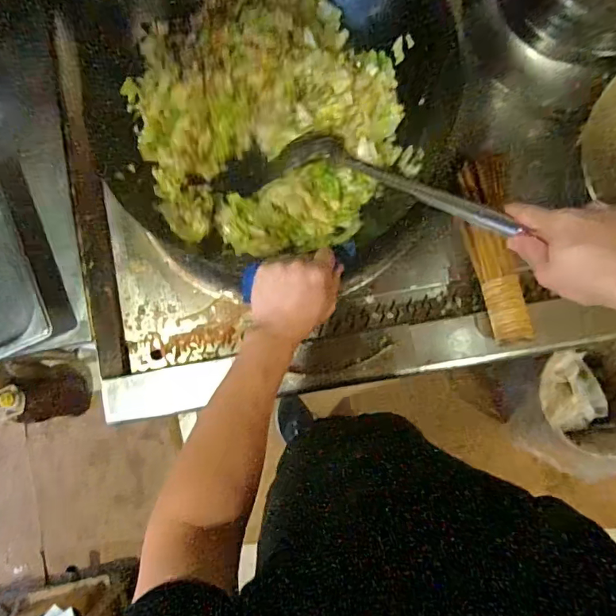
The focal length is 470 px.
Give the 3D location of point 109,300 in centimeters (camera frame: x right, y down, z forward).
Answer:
(-35.9, -1.0, 80.1)

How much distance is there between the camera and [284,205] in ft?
2.234

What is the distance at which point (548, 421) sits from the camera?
118.1cm

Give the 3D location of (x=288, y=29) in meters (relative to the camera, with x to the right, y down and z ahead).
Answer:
(-0.036, -0.386, 0.698)

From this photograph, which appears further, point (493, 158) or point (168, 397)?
point (493, 158)

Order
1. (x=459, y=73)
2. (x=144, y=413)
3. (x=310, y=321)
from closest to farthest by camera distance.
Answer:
(x=310, y=321), (x=144, y=413), (x=459, y=73)

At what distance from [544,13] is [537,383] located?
0.750m

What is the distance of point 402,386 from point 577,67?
3.017 ft

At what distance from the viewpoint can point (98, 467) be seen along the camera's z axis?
1501 millimetres

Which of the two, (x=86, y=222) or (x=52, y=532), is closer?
(x=86, y=222)

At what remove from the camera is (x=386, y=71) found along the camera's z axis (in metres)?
0.714

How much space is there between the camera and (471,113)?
900mm

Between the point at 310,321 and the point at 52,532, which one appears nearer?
the point at 310,321

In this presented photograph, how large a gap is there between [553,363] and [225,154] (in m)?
0.925

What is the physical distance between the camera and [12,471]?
4.788 ft

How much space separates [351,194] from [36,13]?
1.924 ft

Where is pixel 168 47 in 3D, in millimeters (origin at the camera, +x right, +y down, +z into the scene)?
(-207, -370, 686)

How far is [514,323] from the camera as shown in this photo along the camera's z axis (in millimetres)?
709

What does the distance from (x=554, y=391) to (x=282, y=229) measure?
0.873 meters

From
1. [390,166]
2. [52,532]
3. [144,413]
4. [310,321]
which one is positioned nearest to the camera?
[310,321]

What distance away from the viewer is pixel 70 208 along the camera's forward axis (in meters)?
0.793

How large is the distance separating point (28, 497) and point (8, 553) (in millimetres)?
185

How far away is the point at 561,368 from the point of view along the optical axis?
1231mm
